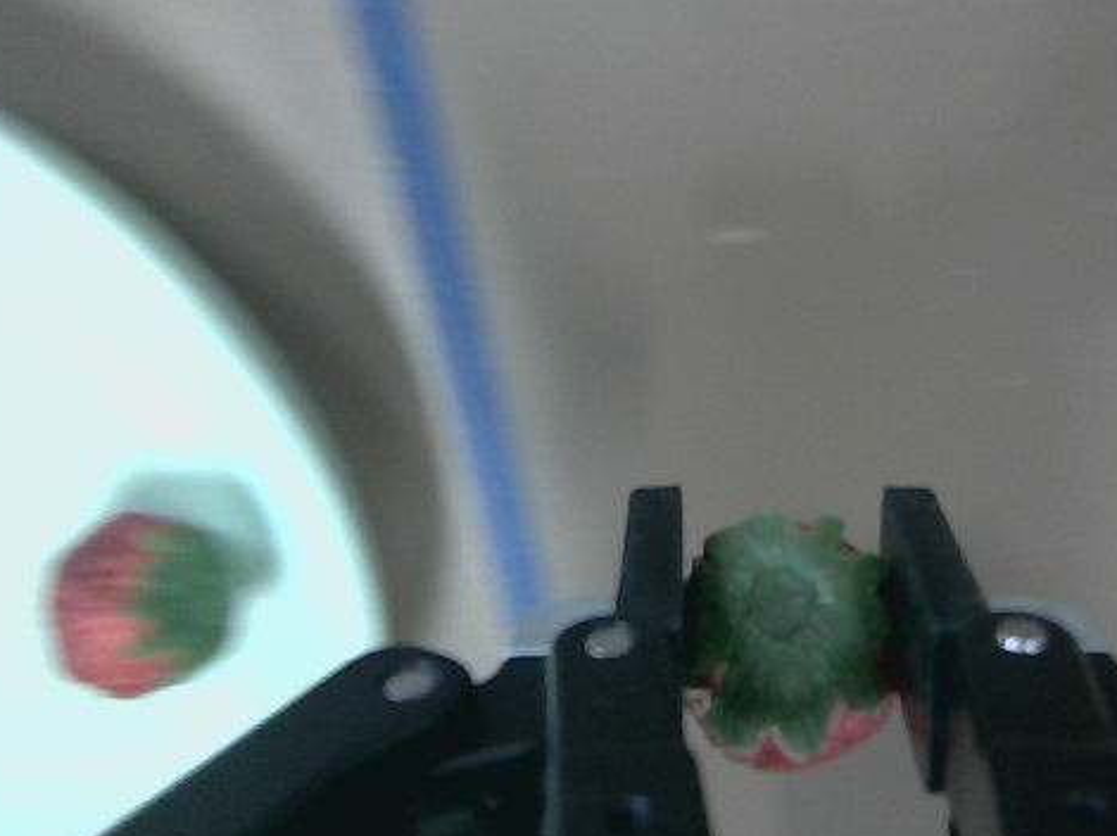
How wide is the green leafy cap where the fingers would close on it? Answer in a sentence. It measures about 2.3cm.
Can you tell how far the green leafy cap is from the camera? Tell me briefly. Close to 13.0cm.
